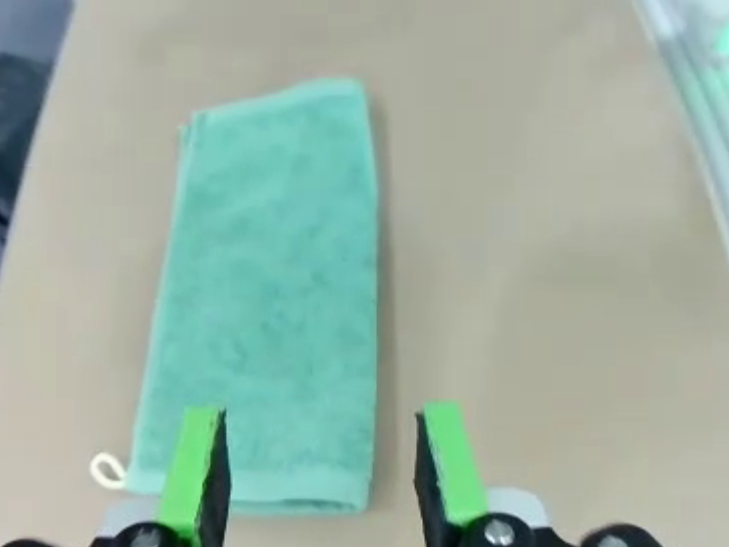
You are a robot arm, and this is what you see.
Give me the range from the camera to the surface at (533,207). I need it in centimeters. 54
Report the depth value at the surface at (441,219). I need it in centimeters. 55
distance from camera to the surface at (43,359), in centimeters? 53
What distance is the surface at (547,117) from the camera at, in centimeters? 58
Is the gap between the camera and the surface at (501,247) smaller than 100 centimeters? yes
